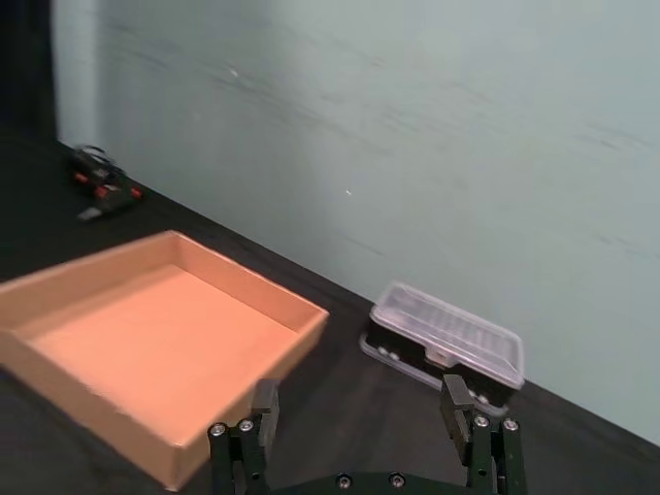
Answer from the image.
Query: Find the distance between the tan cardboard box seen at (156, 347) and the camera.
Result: 35.0 centimeters.
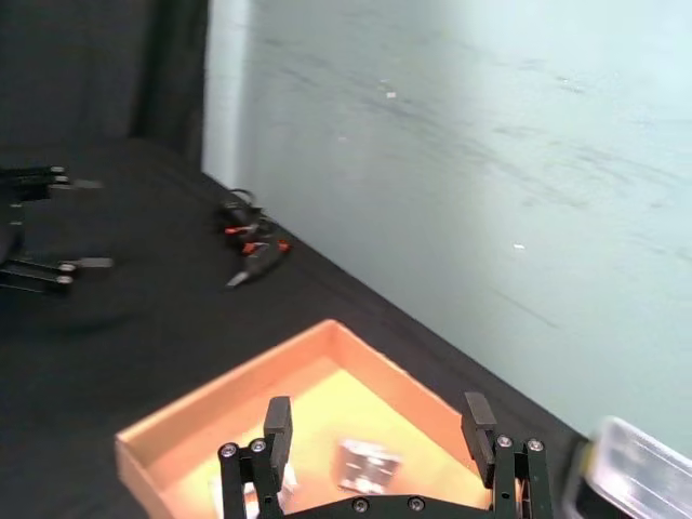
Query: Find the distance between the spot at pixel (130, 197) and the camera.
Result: 57.2 centimeters.
